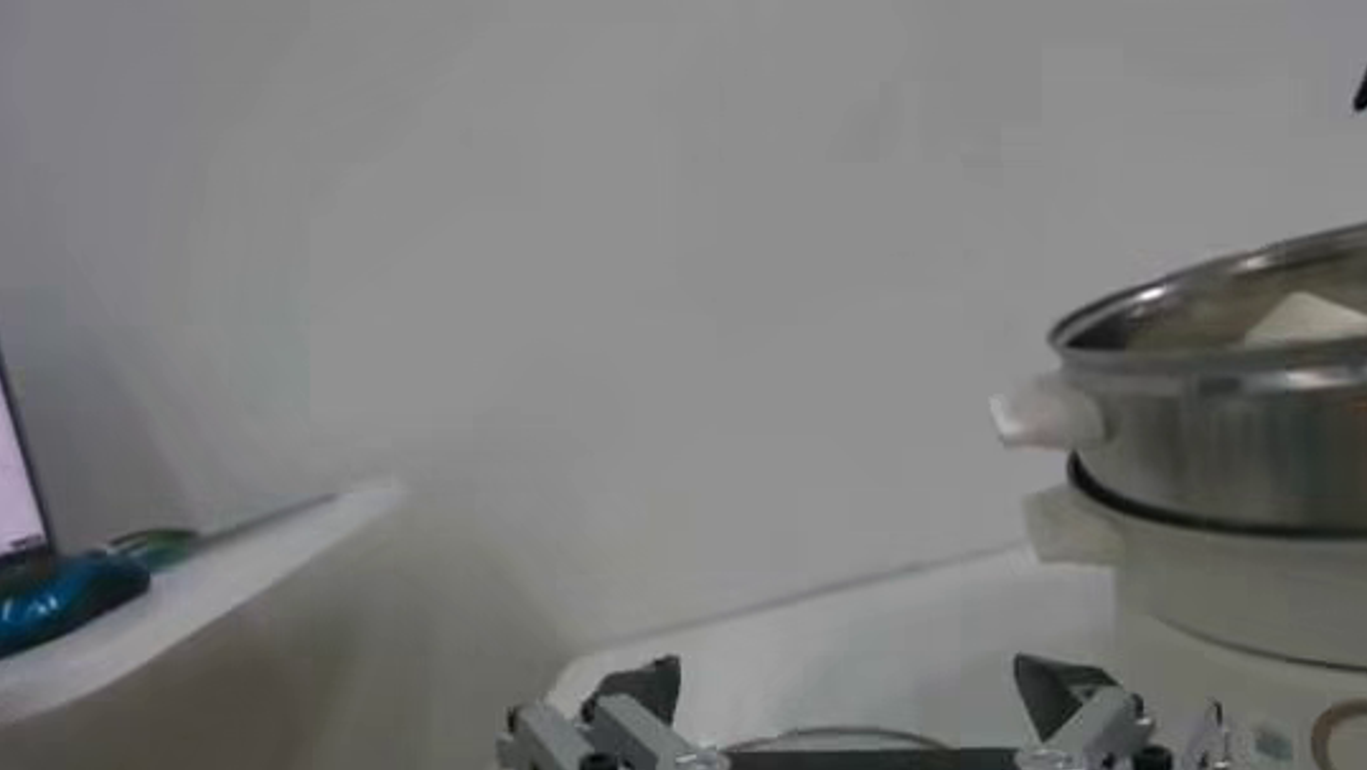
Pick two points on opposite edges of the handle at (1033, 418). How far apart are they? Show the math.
Actual size ≈ 4.4 cm
Opposite edges: (997, 428), (1093, 402)
Size in pixels = √((1093 - 997)² + (428 - 402)²) = 99 px
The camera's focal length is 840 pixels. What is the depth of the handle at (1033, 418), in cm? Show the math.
Depth = focal length · actual size / size in pixels = 840 · 4.4 / 99 = 37.3 cm
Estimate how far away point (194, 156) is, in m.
0.692
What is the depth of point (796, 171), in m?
0.680
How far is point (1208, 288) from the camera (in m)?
0.492
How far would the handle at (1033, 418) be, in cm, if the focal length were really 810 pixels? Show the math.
Depth = focal length · actual size / size in pixels = 810 · 4.4 / 99 = 36.0 cm
